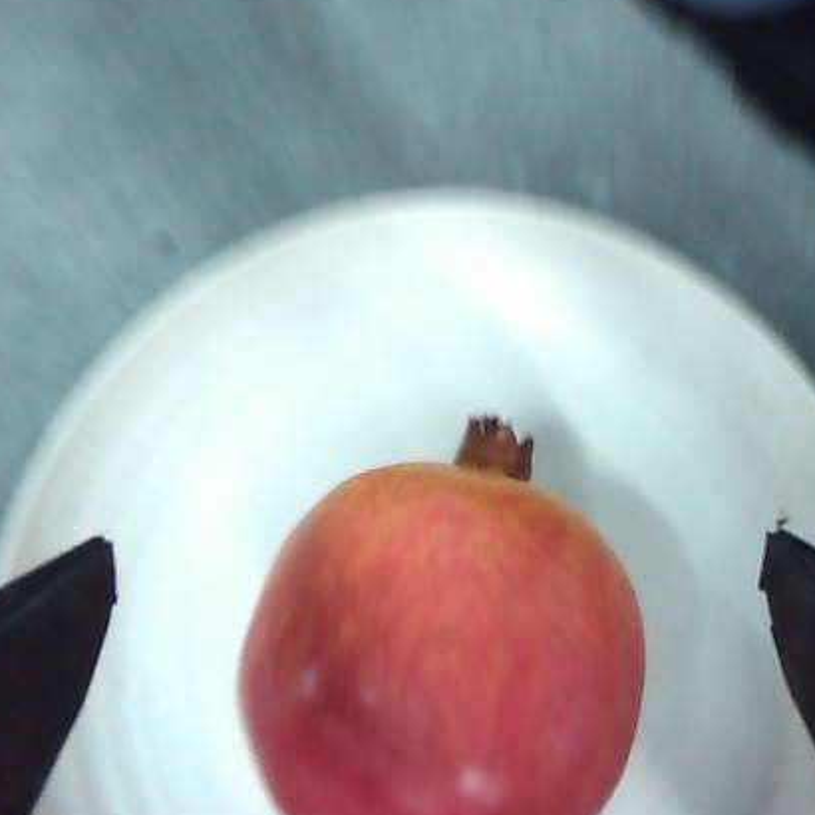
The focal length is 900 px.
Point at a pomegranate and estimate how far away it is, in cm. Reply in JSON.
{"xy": [444, 654], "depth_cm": 13.6}
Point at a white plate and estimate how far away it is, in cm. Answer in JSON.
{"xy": [332, 350], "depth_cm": 23.6}
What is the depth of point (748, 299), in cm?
23.1
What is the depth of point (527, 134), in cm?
25.5
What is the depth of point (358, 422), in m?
0.234
